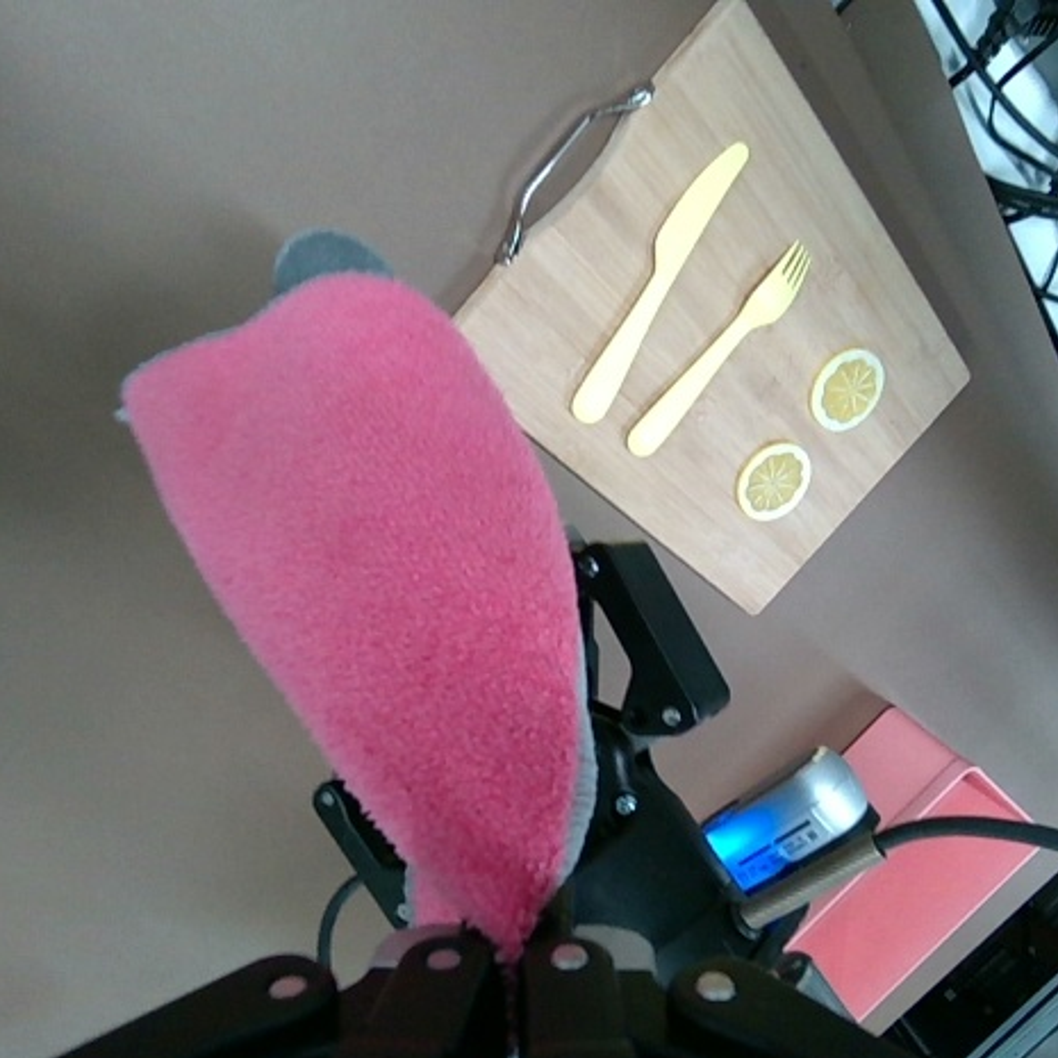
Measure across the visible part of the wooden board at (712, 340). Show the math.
True size ≈ 23.5 cm
Edges: (589, 481), (853, 180)
Size in pixels = sqrt((853 - 589)^2 + (481 - 180)^2) = 400 px
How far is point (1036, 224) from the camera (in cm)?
60.2
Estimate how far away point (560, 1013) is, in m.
0.101
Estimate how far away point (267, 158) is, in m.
0.392
